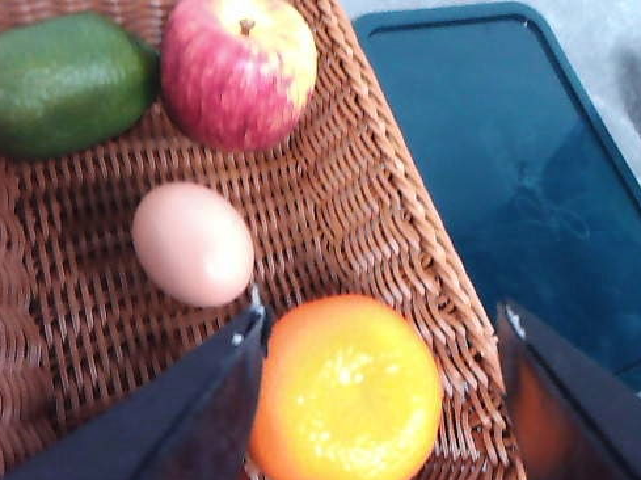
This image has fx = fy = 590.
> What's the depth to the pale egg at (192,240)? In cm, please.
24.2 cm
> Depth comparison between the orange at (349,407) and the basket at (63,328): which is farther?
the basket
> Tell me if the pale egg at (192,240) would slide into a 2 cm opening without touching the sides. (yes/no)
no
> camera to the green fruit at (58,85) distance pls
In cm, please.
24.0 cm
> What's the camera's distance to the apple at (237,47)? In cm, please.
25.5 cm
